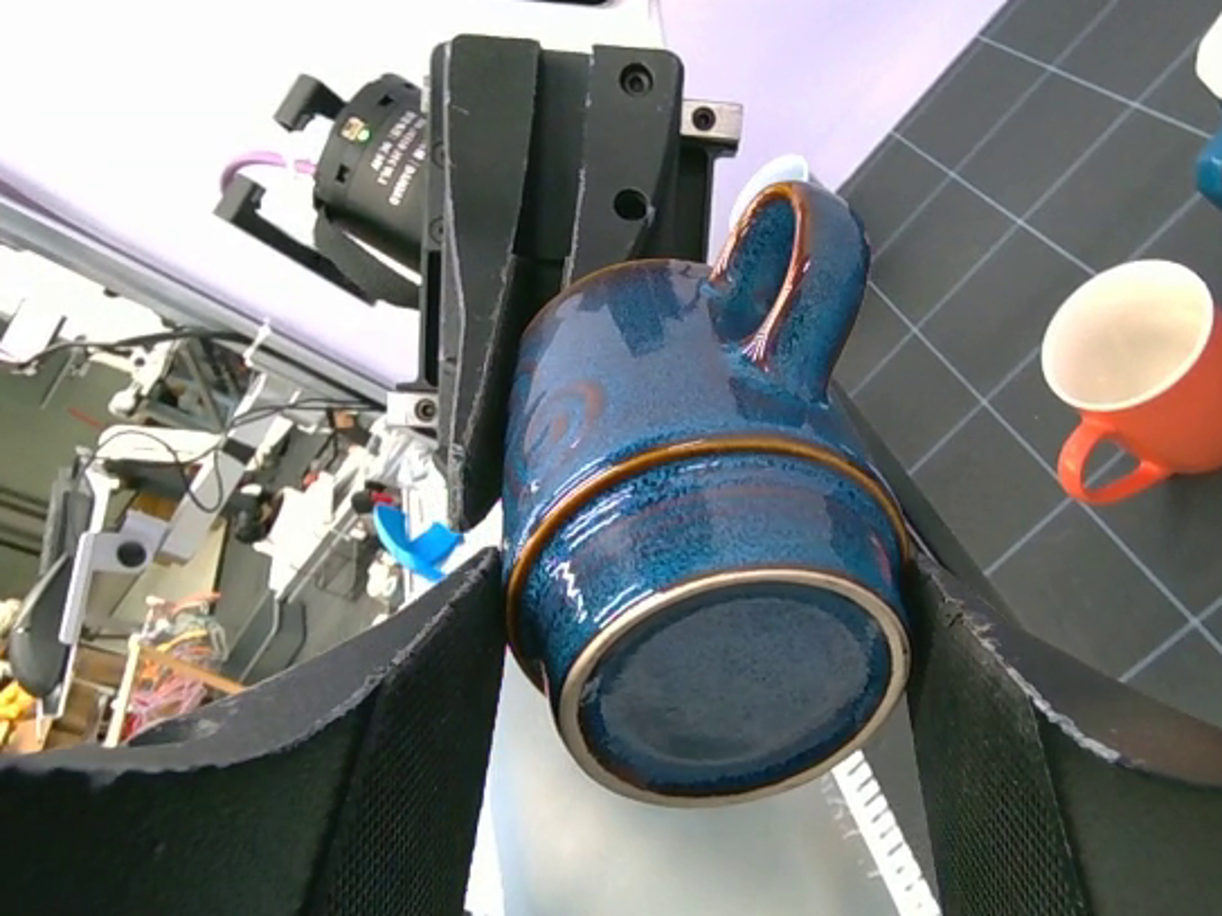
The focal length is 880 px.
What is the length of the navy mug near x=707, y=552 at its widest or tallest, whichever is longer?
(A) 0.05 metres
(B) 0.03 metres
(C) 0.09 metres
(D) 0.02 metres
Answer:
C
Does the navy mug near x=707, y=552 measure less than 0.03 metres from side to side?
(A) Yes
(B) No
Answer:
B
Hey, which is nearer the camera, the navy mug near x=707, y=552 or the orange mug near x=1142, y=354?
(A) the navy mug
(B) the orange mug
Answer:
A
